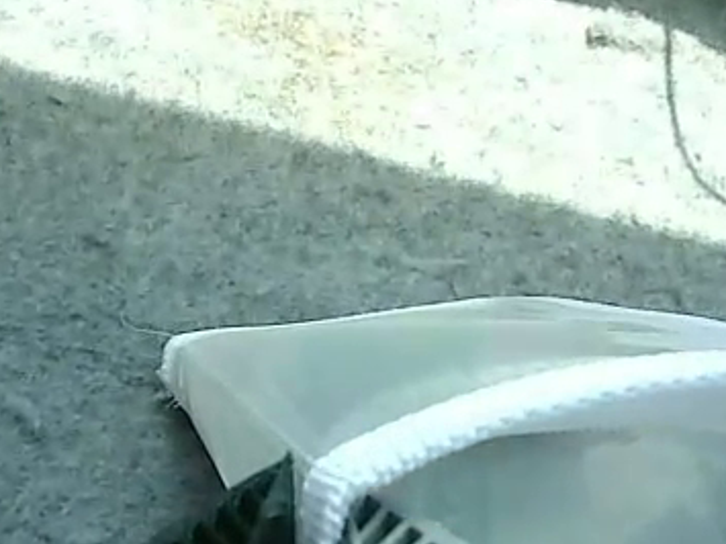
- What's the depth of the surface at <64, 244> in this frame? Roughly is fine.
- 32 centimetres.
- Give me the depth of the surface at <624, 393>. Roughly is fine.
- 12 centimetres.
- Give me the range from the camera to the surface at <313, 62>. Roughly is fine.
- 36 centimetres.
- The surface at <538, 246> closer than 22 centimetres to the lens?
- No.
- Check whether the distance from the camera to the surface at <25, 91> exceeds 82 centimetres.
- No.
